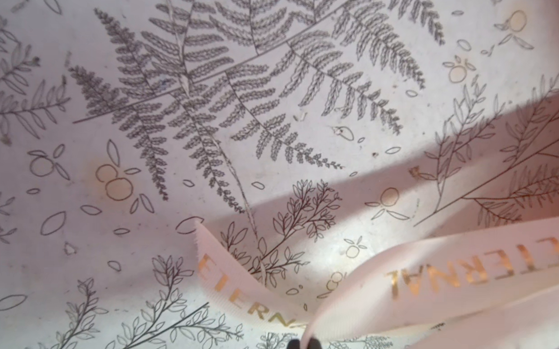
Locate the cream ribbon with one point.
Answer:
(469, 277)

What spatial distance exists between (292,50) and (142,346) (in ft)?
0.404

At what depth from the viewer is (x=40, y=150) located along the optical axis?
10.9 cm

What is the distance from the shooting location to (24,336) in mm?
118

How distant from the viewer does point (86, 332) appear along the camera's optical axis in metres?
0.121

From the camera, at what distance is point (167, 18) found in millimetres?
106

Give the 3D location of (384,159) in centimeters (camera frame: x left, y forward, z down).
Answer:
(-4.5, 12.4, -0.6)

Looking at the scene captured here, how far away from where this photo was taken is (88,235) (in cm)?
11.5

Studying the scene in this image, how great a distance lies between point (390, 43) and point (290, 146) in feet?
0.180

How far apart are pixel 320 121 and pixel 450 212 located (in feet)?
0.243

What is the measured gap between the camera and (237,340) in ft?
0.425

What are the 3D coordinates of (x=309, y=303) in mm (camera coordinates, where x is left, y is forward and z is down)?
(-14, 131, 53)

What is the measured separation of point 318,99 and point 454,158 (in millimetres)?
67

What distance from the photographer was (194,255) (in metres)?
0.121

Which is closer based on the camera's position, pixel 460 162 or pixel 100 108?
pixel 100 108

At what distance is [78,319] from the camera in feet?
0.393
